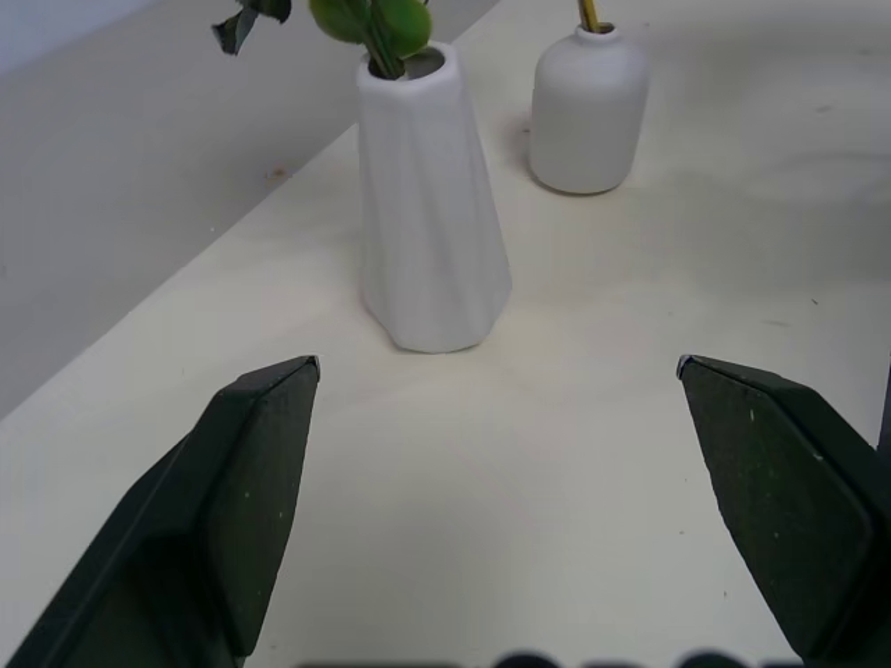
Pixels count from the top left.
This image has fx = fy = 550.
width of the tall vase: 5.7 centimeters
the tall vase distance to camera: 22.3 centimeters
